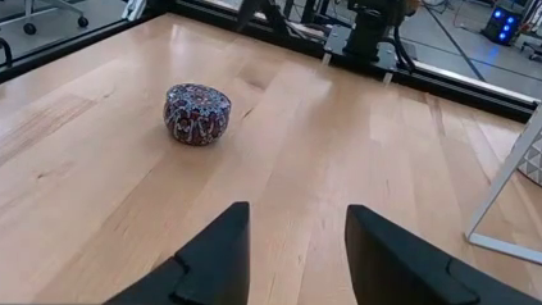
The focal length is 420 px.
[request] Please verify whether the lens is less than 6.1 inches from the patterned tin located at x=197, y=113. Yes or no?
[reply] No
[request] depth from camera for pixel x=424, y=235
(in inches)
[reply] 14.2 inches
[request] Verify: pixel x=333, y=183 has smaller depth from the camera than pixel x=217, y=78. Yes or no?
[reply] Yes
